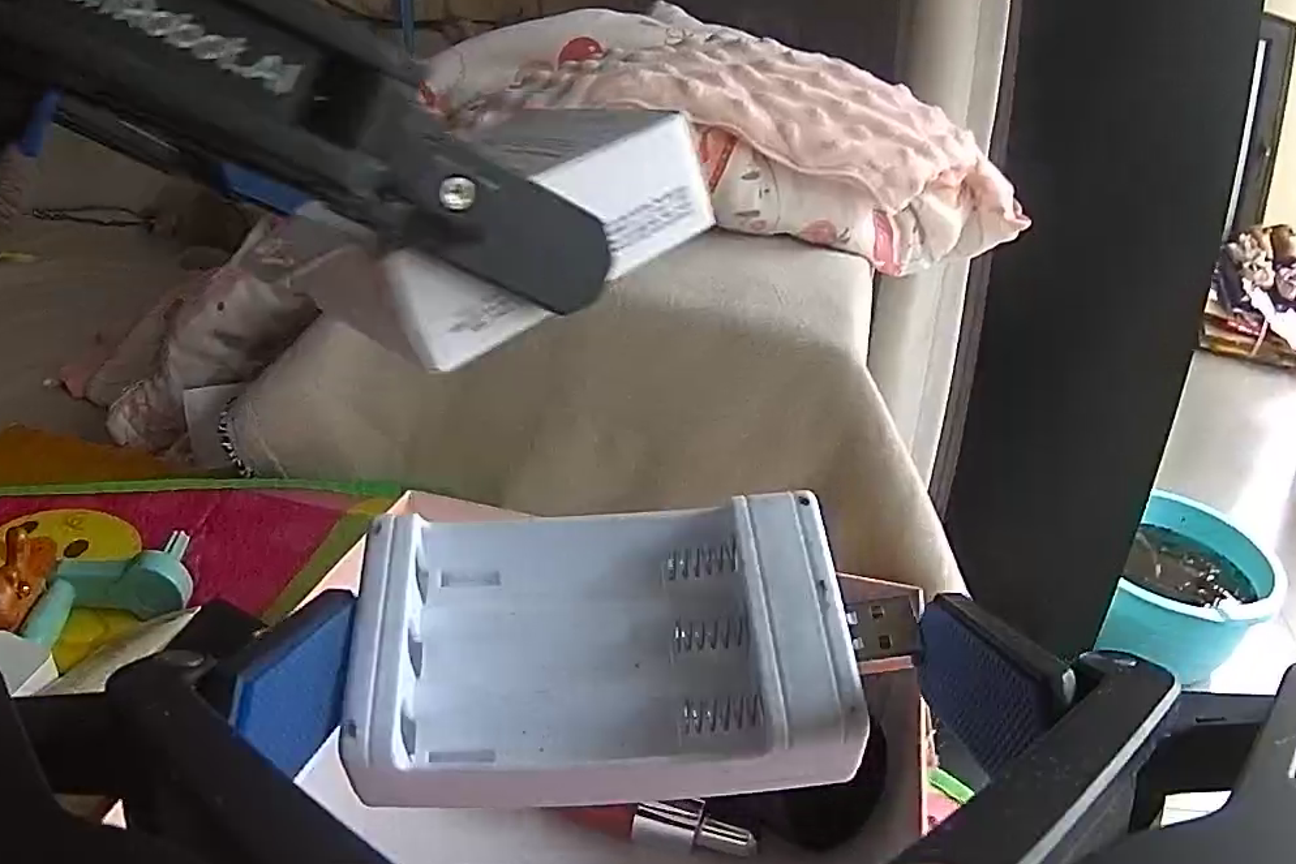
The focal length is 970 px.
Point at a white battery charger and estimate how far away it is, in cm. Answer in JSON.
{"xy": [616, 657], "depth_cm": 12.8}
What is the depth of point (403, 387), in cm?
48.2
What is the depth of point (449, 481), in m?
0.498
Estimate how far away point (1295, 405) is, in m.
2.375
